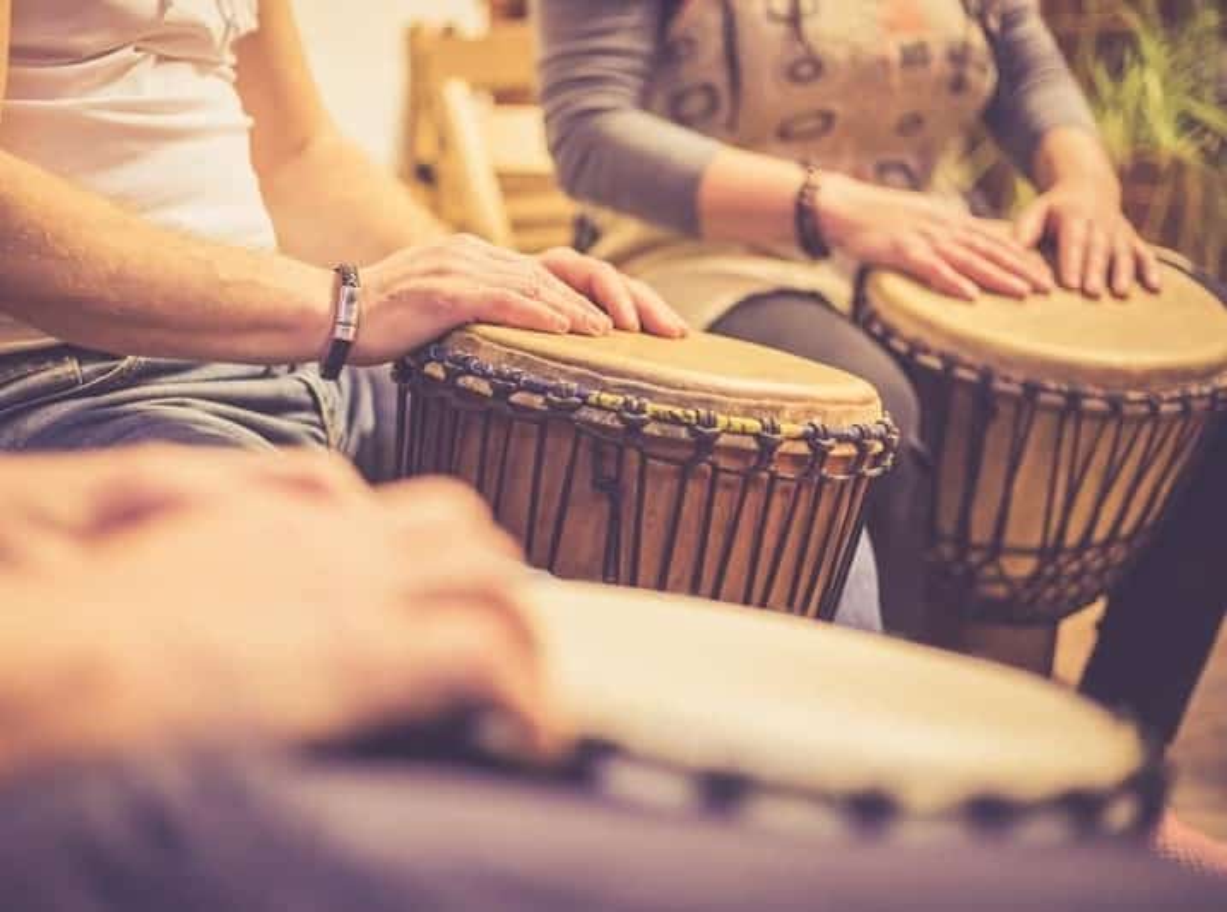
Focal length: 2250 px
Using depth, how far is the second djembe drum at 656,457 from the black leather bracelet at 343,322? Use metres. 0.20 meters
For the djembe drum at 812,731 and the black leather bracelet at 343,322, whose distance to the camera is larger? The black leather bracelet
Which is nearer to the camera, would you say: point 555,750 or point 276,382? Point 555,750
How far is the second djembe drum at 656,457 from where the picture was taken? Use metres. 1.34 meters
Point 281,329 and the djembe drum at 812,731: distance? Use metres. 0.58 meters
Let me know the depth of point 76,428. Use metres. 1.32 meters
